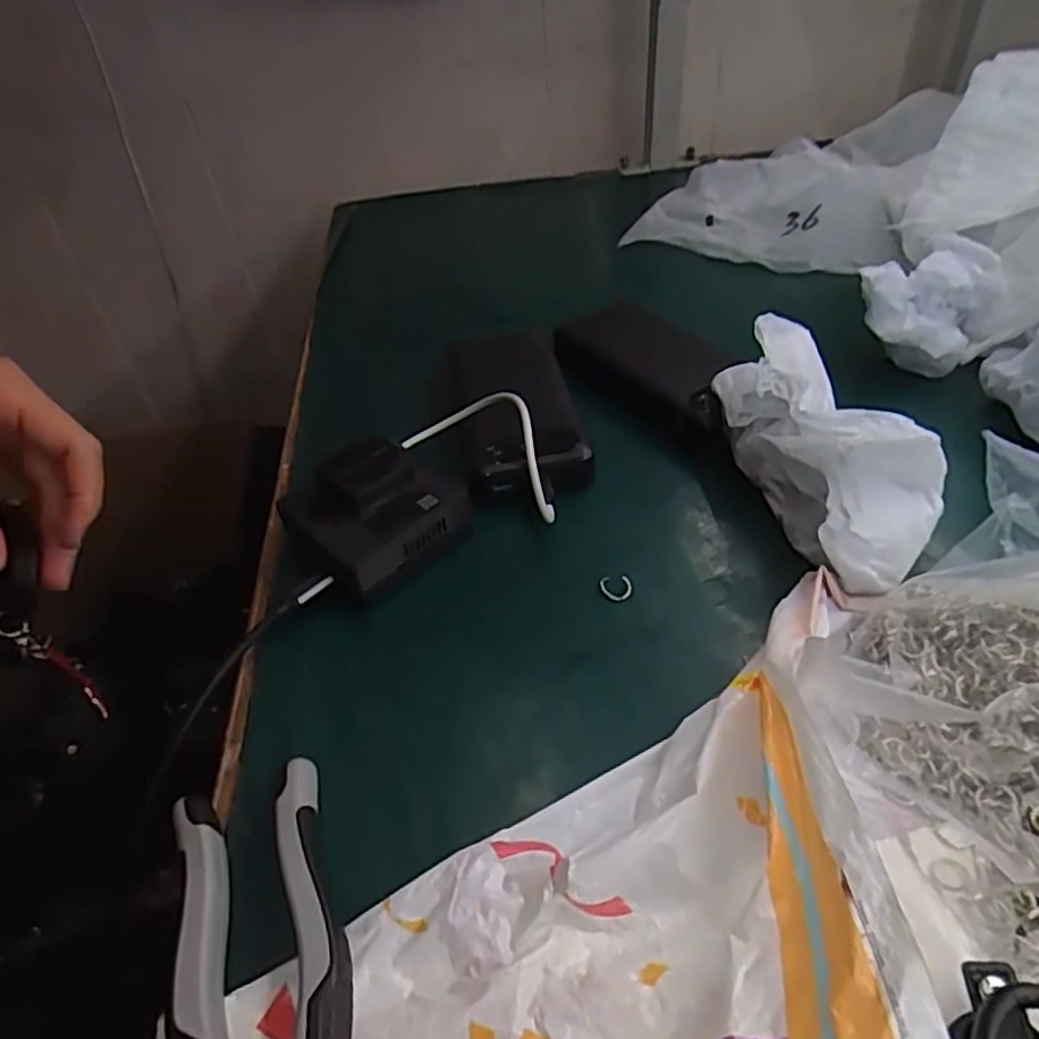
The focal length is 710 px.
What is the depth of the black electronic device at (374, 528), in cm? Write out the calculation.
Edge pixels: (339, 584), (454, 479)
Physical size: about 8.2 cm
Size in pixels = sqrt((454 - 339)^2 + (584 - 479)^2) = 156 px
Distance from the camera = focal length * physical size / size in pixels = 710 * 8.2 / 156 = 37.3 cm
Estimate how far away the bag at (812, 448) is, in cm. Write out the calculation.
Edge pixels: (718, 373), (928, 542)
Physical size: about 13.7 cm
Size in pixels = sqrt((928 - 718)^2 + (542 - 373)^2) = 270 px
Distance from the camera = focal length * physical size / size in pixels = 710 * 13.7 / 270 = 36.0 cm
